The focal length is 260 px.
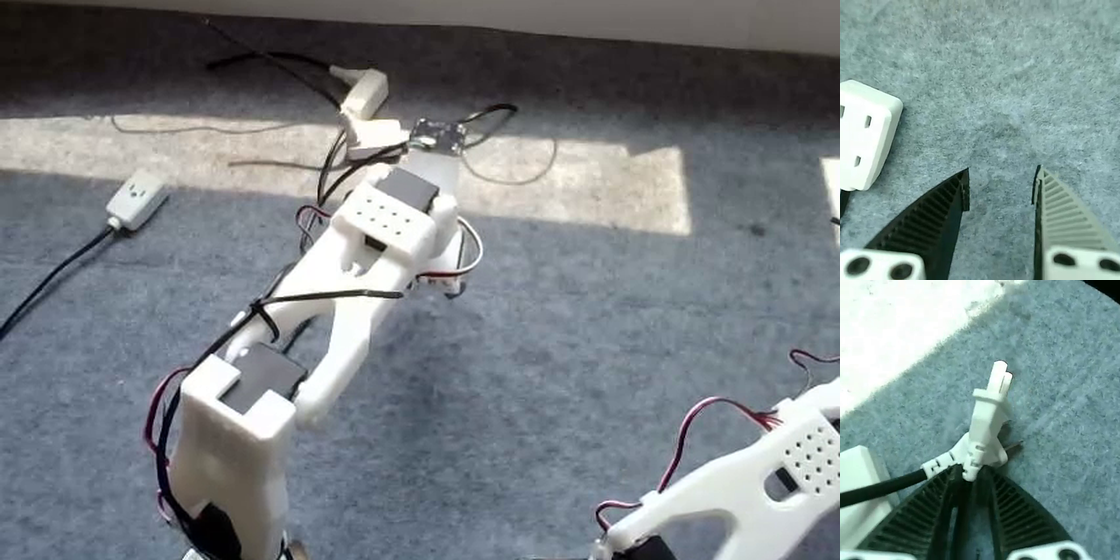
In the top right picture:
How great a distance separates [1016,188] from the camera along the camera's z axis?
0.155 metres

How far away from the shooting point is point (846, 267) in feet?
0.228

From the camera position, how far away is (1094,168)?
0.496ft

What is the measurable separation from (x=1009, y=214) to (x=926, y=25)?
11.5 centimetres

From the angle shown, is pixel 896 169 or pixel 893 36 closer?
pixel 893 36

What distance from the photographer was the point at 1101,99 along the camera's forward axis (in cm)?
13.8

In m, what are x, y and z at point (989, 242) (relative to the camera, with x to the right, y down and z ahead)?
(0.006, 0.065, 0.168)

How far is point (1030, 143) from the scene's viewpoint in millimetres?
146

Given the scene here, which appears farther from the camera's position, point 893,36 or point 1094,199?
point 1094,199

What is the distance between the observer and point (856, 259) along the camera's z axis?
2.88 inches

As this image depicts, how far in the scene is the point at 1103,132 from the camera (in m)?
0.144

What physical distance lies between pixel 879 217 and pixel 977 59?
0.110 metres

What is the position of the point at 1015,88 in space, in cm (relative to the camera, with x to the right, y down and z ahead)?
(1.8, -2.7, 13.6)

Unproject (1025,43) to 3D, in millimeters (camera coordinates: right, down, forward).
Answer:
(22, -47, 129)

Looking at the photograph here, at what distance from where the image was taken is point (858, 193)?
0.156 m

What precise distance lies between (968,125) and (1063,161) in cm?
5.8

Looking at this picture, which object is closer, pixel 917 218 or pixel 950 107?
pixel 917 218

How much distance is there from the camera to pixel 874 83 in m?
0.136

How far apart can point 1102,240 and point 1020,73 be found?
0.085m

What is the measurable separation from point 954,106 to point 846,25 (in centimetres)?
6.4

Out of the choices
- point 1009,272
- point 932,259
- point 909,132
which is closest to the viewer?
point 932,259

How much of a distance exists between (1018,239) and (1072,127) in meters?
0.078

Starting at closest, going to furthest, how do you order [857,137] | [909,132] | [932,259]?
[932,259] → [857,137] → [909,132]
